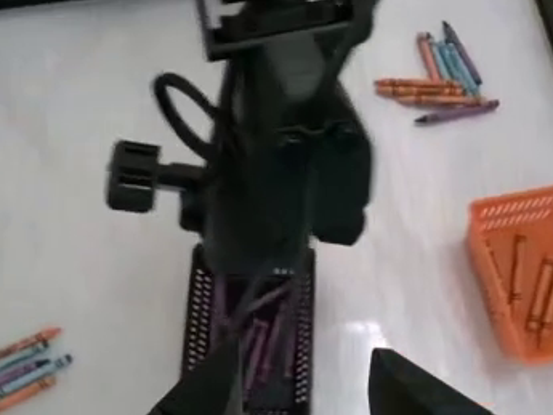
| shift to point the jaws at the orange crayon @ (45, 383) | Left: 0.213m, down: 0.211m |
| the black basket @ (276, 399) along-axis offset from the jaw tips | 0.313m |
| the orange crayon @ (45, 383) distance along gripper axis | 0.331m |
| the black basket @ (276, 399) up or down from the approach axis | Down |
